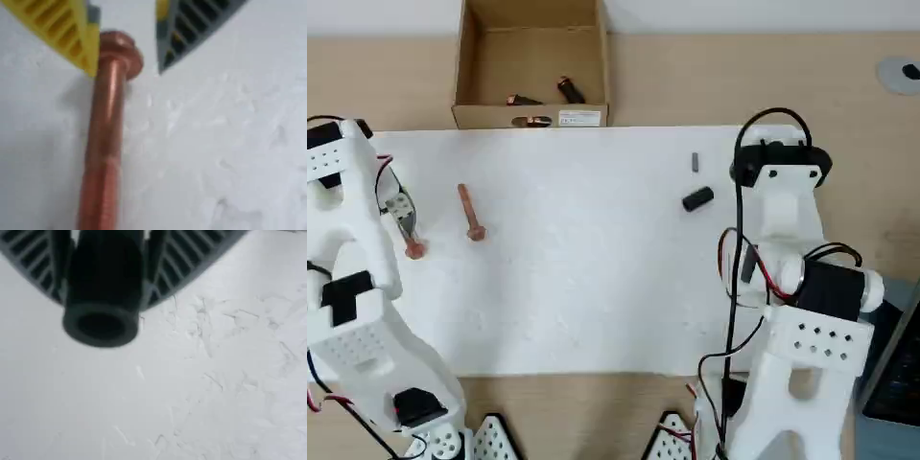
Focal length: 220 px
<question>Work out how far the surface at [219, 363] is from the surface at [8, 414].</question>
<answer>25.5 centimetres</answer>
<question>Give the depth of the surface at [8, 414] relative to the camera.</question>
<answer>26.0 centimetres</answer>
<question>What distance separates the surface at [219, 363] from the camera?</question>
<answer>24.7 centimetres</answer>
